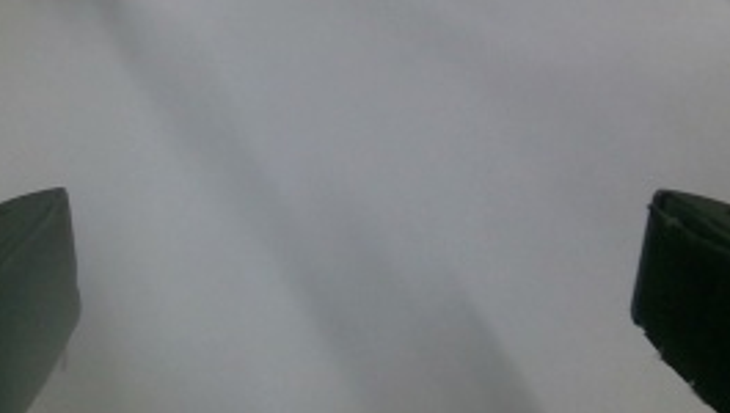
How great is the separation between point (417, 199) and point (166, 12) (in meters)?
0.12

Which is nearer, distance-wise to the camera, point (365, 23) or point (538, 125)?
point (538, 125)

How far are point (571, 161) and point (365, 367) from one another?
83mm

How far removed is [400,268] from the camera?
163 mm

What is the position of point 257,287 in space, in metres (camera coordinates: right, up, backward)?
(-0.029, -0.022, -0.161)

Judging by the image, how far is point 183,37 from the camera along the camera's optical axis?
205 millimetres

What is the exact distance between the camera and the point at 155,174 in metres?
0.18

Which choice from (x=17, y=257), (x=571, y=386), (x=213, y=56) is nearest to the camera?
(x=17, y=257)

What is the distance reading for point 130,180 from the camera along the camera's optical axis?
0.18 meters

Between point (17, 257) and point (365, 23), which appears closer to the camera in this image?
point (17, 257)

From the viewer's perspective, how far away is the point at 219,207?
0.17m

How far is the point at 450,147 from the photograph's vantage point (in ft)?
0.59

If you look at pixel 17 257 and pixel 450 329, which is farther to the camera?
pixel 450 329

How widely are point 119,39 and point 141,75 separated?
0.02 meters

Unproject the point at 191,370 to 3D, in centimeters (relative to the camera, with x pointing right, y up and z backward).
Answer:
(-4.4, -4.2, -15.1)

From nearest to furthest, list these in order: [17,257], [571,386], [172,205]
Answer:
[17,257] < [571,386] < [172,205]

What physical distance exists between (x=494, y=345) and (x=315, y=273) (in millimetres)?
48

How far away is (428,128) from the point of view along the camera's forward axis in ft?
0.60

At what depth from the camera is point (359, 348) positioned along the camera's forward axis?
153 millimetres

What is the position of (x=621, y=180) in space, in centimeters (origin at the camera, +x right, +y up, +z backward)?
(7.0, 0.7, -17.3)

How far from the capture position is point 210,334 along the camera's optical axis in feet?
0.51

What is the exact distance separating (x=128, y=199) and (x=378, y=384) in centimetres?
9.1

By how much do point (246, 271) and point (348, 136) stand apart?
0.170ft
